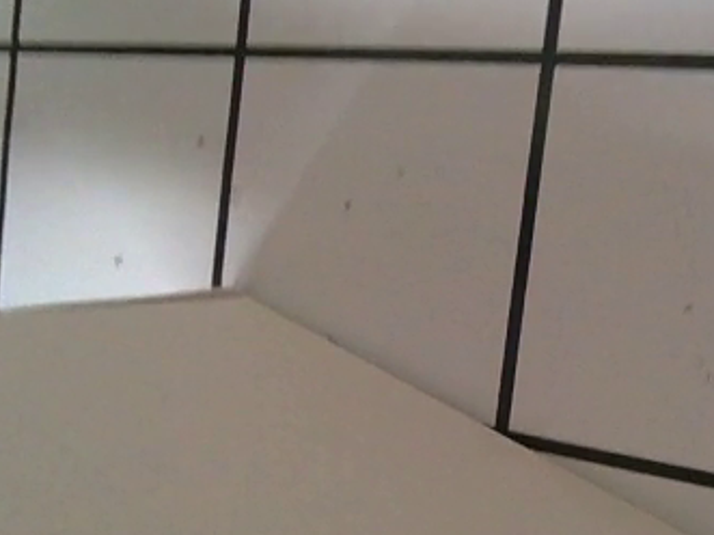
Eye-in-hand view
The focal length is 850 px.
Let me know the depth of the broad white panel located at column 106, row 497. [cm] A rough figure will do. Roughly 14 centimetres from the viewpoint.
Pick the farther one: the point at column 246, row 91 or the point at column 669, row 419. The point at column 246, row 91 is the more distant one.
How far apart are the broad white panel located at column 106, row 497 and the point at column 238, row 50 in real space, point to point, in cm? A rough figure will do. roughly 17 centimetres
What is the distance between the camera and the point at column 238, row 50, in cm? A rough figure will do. Estimated at 27 centimetres.
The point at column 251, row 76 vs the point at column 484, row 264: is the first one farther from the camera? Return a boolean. true
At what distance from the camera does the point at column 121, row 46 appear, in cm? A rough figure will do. Looks like 30 centimetres.
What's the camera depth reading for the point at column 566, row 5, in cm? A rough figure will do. 22 centimetres from the camera.
